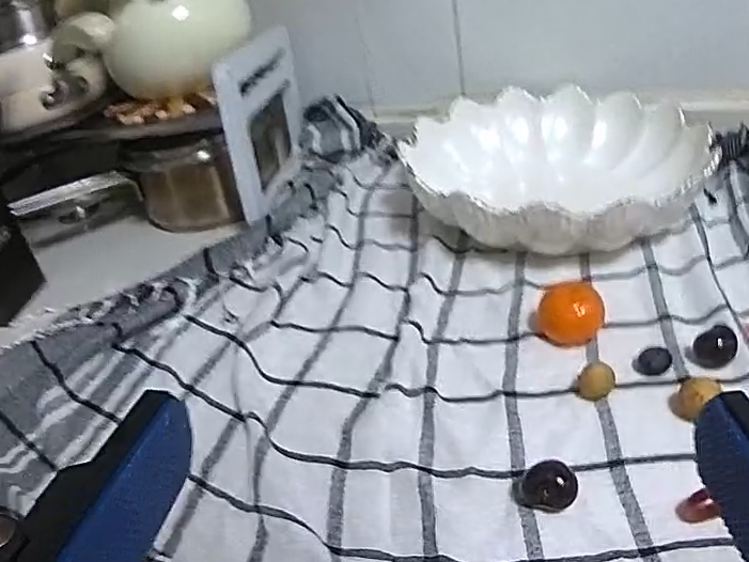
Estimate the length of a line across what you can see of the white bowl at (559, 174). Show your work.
Physical size ≈ 27.0 cm
Opposite edges: (408, 173), (713, 167)
Size in the image = √((713 − 408)² + (173 − 167)²) = 305 px
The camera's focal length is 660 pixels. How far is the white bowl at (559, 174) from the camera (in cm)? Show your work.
Distance = focal length × physical size / size in the image = 660 × 27.0 / 305 = 58.4 cm
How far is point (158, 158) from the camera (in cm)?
58.5
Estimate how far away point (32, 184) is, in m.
0.661
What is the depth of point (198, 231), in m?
0.634
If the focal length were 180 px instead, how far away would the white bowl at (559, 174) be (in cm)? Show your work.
Distance = focal length × physical size / size in the image = 180 × 27.0 / 305 = 15.9 cm
